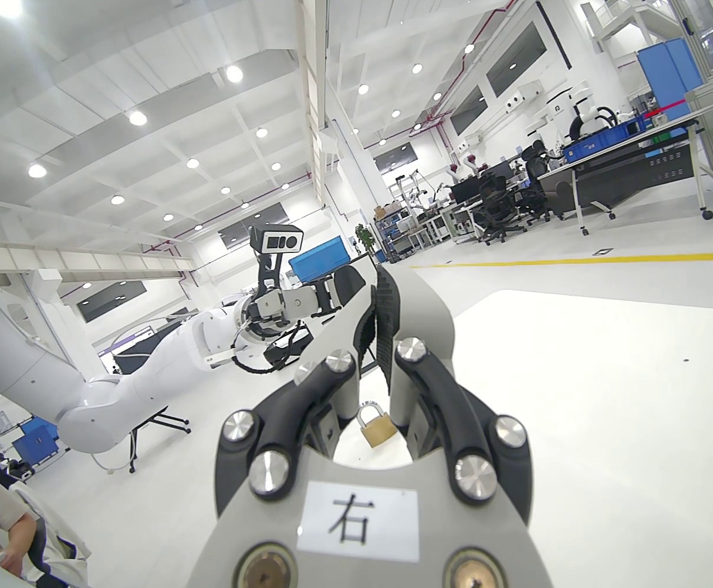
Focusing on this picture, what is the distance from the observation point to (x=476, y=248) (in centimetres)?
468.1

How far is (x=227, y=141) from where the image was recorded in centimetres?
444.4

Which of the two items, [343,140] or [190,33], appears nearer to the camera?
[190,33]

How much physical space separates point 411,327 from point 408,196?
6.98m

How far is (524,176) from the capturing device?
453.5 cm

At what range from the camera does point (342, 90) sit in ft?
15.15

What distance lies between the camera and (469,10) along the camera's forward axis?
11.964ft

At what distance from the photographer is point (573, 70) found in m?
4.37

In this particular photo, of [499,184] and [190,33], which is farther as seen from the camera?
[499,184]

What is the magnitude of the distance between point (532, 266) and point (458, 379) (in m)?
2.82

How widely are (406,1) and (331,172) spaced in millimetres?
3602

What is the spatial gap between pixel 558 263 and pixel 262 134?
189.08 inches

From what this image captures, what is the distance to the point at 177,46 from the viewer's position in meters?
2.54

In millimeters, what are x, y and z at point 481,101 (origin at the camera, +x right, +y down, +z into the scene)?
(2877, -4404, 6057)

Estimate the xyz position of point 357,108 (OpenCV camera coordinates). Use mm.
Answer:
(39, -3667, 5308)

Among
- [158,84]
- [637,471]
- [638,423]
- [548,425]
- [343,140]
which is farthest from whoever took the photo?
[343,140]

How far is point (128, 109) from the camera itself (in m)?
2.96

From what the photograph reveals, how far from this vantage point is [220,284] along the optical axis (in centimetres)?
643.9

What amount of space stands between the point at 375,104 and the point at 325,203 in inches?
92.03

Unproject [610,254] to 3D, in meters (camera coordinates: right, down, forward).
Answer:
(1.956, -0.303, 2.036)

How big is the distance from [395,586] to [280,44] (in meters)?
4.38

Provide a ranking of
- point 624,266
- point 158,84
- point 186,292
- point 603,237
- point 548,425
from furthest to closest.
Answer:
1. point 186,292
2. point 158,84
3. point 603,237
4. point 624,266
5. point 548,425

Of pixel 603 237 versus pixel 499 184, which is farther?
pixel 499 184
